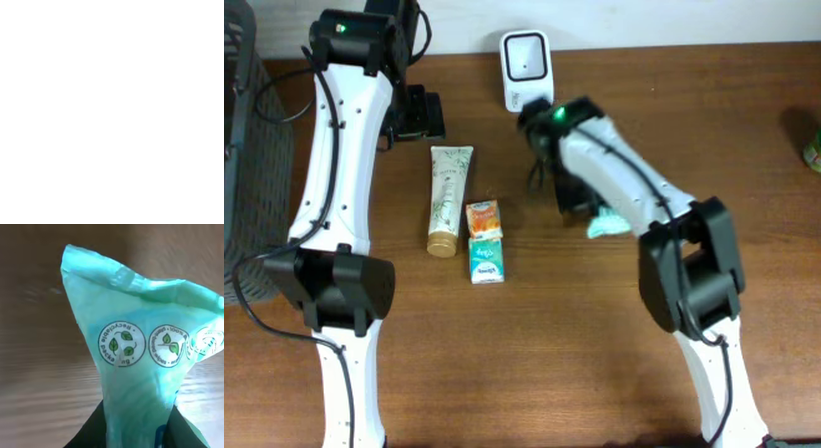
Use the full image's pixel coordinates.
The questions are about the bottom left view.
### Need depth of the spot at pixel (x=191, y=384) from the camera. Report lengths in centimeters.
17.6 centimeters

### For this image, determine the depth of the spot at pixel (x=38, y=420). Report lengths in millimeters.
148 millimeters

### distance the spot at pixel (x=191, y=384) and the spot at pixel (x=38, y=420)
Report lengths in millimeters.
127 millimeters

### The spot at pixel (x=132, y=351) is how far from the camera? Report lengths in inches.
2.8 inches

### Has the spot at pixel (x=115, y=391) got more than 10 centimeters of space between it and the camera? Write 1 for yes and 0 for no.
0

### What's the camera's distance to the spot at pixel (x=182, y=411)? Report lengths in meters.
0.187 meters

